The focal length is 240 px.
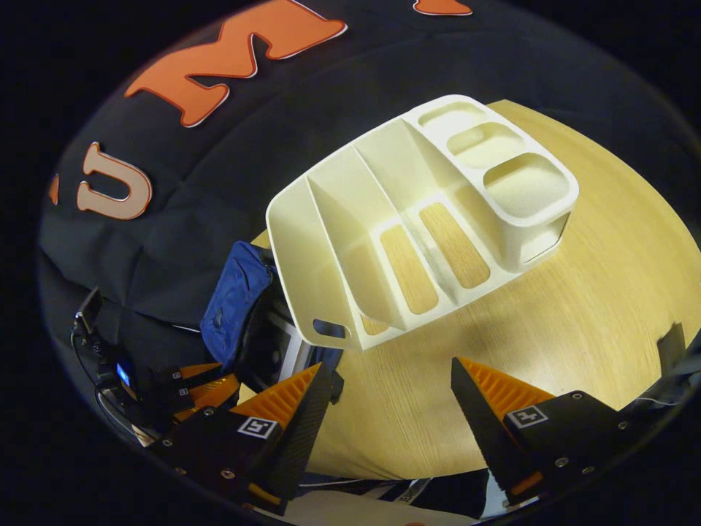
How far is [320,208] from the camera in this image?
1.066ft

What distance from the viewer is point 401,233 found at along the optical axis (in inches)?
16.08

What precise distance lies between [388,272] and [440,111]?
0.302 m

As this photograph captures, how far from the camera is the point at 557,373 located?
6.68 inches

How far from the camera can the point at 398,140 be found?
0.987 feet

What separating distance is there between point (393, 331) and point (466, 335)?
0.113 m

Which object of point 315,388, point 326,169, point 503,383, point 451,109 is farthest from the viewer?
point 326,169

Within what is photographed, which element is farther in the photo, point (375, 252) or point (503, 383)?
point (375, 252)

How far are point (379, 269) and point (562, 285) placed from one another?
0.960 feet

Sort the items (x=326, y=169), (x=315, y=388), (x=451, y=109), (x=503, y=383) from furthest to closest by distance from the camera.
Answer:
(x=326, y=169) → (x=451, y=109) → (x=315, y=388) → (x=503, y=383)

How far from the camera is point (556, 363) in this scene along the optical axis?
177 millimetres

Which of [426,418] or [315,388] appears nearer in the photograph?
[315,388]

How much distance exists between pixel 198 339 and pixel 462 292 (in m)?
0.801

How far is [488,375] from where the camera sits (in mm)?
98

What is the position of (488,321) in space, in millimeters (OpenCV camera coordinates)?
(180, 87, 262)

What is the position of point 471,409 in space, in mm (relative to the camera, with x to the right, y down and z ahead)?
(60, 87, 87)

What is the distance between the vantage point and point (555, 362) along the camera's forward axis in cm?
17.9

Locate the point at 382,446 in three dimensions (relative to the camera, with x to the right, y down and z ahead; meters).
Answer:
(0.037, 0.323, 0.254)

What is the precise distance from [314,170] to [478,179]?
0.763 ft

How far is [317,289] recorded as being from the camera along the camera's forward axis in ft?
1.180

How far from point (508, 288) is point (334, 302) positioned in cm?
26.6

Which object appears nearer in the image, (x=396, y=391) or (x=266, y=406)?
(x=266, y=406)

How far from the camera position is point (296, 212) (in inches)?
15.04
